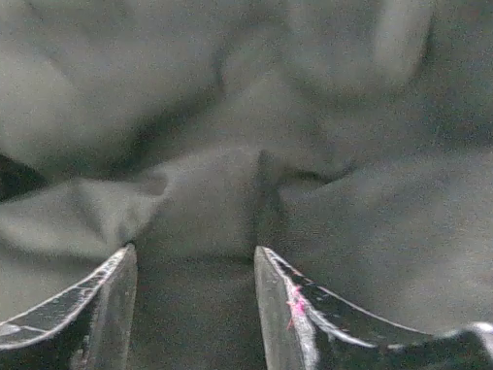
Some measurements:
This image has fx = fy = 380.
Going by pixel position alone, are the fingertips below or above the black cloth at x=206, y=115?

The fingertips appear below the black cloth at x=206, y=115 in the picture.

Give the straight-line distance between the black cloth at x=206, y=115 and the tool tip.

About 2.8 inches from the black cloth at x=206, y=115.

